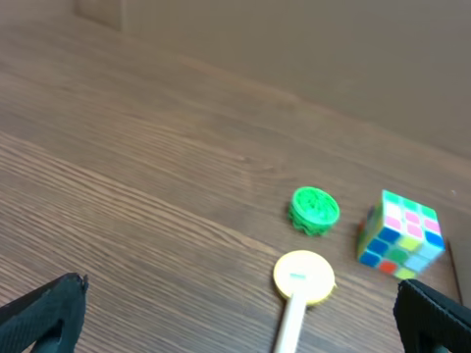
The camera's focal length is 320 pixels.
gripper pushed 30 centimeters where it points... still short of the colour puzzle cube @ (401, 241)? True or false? false
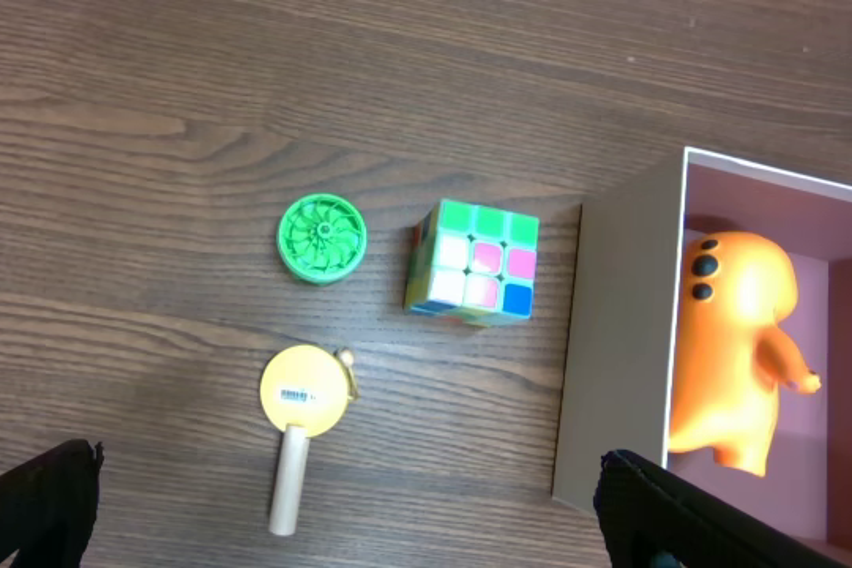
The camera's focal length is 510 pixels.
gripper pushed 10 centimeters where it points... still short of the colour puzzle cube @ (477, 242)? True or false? true
